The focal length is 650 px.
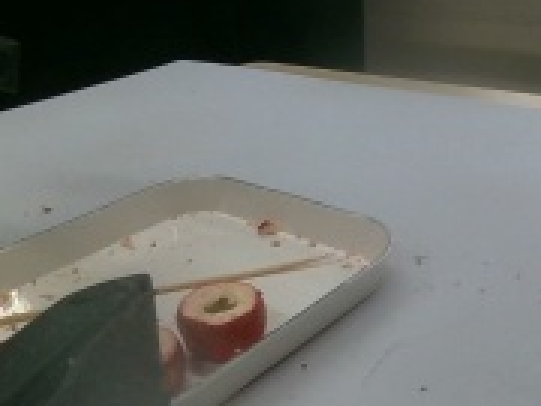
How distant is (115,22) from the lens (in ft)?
4.143

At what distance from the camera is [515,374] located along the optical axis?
20.2 centimetres

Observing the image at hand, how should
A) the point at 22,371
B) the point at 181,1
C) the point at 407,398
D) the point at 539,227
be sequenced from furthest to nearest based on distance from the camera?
the point at 181,1, the point at 539,227, the point at 407,398, the point at 22,371

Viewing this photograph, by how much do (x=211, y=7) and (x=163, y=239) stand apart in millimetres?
1090

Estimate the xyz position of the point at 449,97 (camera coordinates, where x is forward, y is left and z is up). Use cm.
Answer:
(50.0, -13.9, 8.2)

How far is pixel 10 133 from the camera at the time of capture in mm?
558

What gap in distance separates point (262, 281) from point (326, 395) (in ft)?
0.255

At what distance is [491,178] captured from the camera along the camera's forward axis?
35.0 centimetres

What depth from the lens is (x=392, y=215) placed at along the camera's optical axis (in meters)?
0.326

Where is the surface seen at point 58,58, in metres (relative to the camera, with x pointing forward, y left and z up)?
(1.230, 0.352, 0.244)

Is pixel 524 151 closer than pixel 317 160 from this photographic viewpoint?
Yes

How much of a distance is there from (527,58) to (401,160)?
127.7 centimetres

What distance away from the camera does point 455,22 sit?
161.2cm

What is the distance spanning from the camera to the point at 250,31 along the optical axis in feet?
4.603

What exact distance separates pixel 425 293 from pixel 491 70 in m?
1.464

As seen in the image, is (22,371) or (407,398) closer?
(22,371)

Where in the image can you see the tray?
(359, 269)

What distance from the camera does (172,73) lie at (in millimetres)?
691
